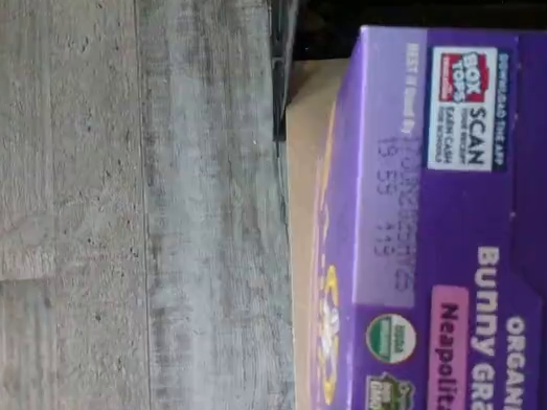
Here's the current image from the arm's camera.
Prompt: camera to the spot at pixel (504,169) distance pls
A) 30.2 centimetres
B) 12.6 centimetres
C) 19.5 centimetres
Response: B)

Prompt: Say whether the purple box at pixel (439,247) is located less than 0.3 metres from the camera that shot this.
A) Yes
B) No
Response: A)

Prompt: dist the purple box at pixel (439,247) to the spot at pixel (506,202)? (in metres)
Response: 0.016 metres

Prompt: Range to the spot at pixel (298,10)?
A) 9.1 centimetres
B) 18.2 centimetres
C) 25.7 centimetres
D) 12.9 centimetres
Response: B)

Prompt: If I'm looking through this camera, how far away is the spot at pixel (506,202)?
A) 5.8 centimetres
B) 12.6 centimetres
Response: B)

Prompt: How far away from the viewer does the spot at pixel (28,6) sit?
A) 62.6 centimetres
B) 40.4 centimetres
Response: B)

